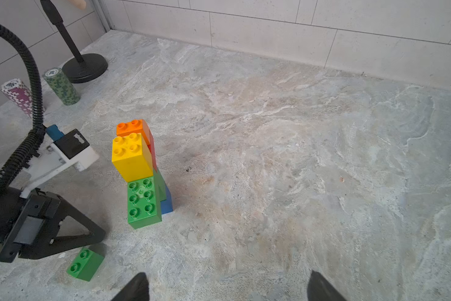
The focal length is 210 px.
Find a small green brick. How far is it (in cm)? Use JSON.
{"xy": [86, 264], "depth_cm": 27.0}
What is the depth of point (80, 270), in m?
0.266
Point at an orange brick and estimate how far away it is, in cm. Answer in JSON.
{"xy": [137, 126], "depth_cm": 25.5}
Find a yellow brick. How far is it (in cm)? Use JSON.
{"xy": [131, 154], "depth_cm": 22.2}
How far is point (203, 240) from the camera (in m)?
0.305
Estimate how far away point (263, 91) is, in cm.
49.3
